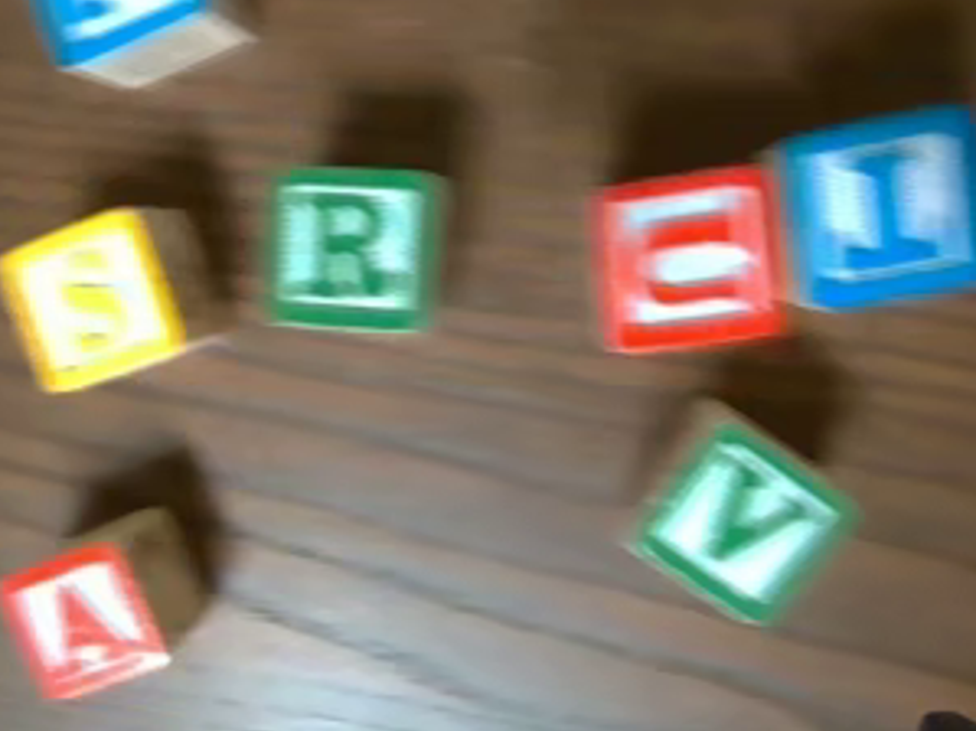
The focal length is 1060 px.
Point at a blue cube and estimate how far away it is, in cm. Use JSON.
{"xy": [886, 177], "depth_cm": 18.0}
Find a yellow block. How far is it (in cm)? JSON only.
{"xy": [86, 285], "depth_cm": 21.0}
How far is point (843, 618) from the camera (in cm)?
22.5
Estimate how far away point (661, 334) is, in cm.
19.2
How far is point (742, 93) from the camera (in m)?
0.210
